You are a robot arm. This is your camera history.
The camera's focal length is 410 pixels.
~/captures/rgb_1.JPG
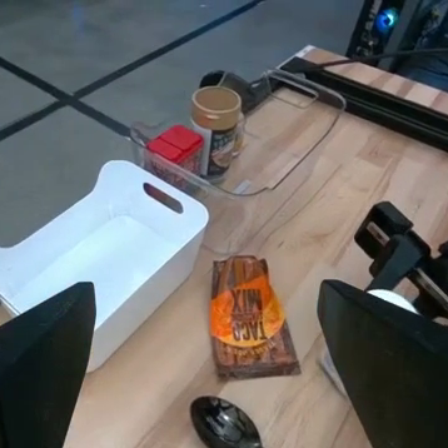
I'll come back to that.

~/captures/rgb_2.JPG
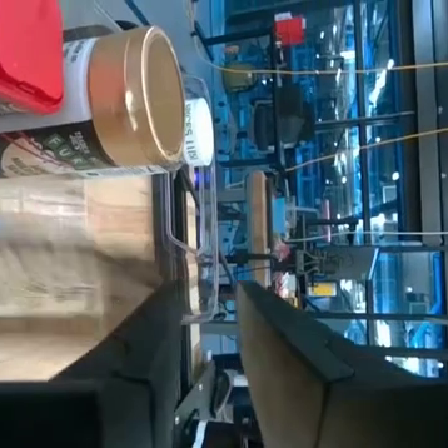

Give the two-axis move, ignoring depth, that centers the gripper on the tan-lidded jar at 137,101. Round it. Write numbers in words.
Left by three centimetres / up by five centimetres
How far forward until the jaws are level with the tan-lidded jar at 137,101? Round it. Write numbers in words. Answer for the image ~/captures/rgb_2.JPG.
Seven centimetres
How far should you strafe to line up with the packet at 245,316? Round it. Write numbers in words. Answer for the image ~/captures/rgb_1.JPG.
Right by six centimetres
